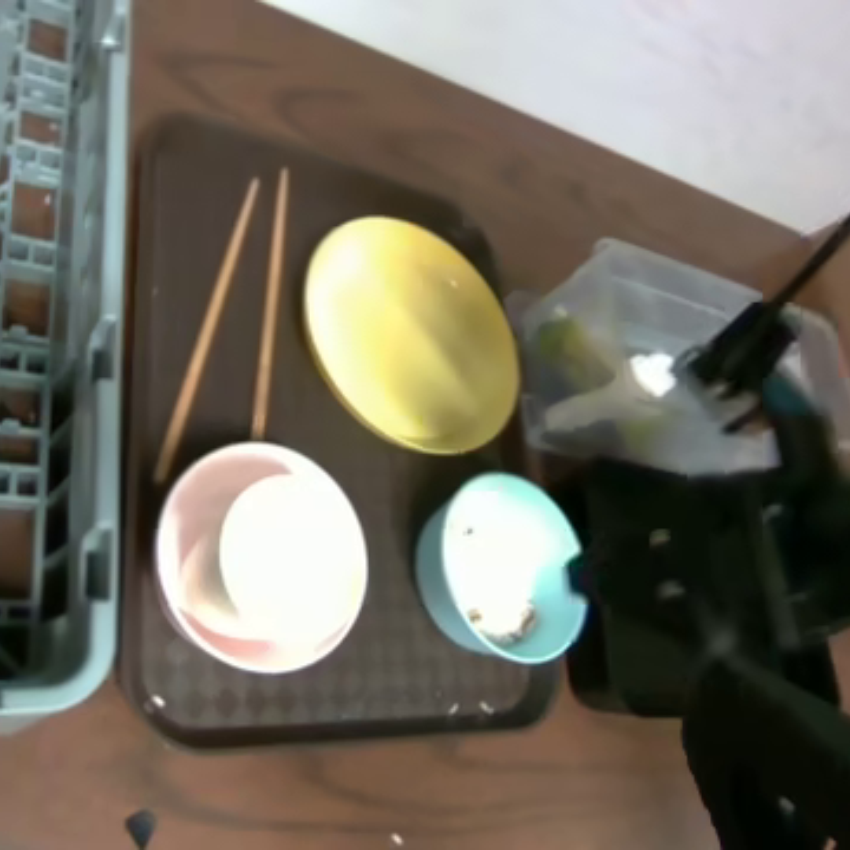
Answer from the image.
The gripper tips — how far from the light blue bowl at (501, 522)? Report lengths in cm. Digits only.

45.0

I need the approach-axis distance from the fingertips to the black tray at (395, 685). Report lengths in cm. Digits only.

27.6

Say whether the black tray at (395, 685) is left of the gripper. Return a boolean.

False

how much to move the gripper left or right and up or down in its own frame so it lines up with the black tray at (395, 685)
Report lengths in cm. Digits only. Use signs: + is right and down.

[4.8, 27.2]

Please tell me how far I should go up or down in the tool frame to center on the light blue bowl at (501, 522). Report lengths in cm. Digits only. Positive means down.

21.9

